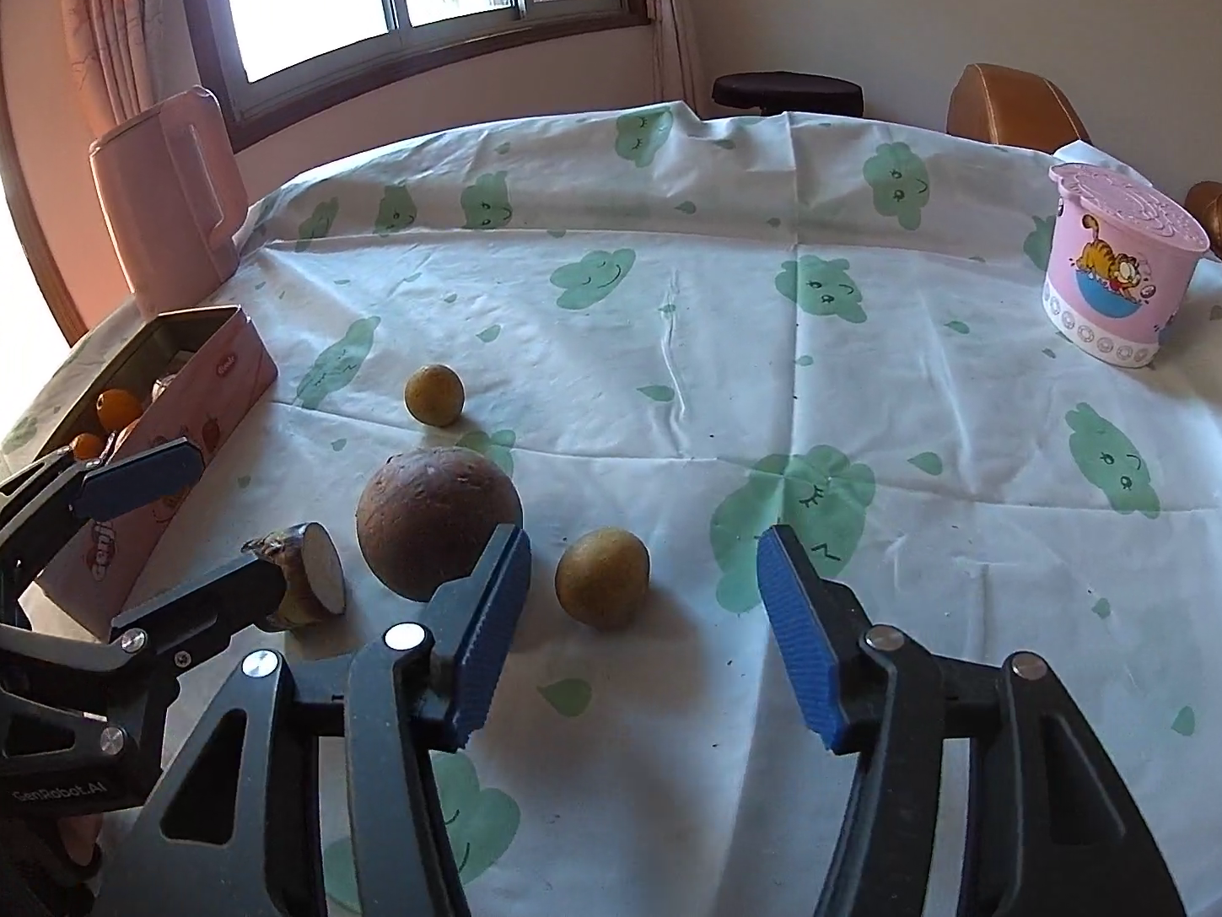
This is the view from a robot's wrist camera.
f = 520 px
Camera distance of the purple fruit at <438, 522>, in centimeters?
12.3 cm
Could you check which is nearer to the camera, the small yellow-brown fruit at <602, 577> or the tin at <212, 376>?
the small yellow-brown fruit
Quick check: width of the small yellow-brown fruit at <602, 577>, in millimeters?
25 mm
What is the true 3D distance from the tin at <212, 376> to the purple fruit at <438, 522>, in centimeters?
19.8 cm
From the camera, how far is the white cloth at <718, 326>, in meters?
0.234 m
